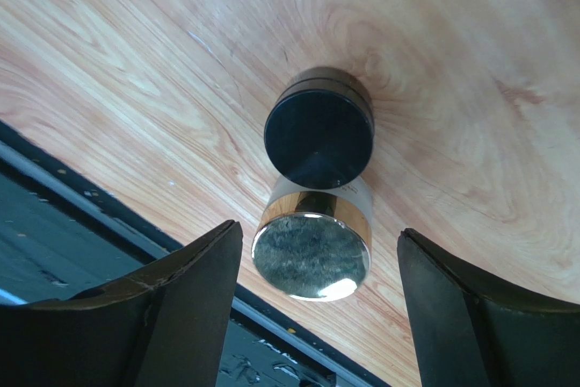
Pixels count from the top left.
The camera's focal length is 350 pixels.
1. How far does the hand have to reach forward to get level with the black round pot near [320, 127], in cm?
Approximately 2.5 cm.
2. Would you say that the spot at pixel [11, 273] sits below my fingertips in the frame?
Yes.
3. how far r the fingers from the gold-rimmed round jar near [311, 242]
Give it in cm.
roughly 0.6 cm
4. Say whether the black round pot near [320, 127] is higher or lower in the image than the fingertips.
Higher.
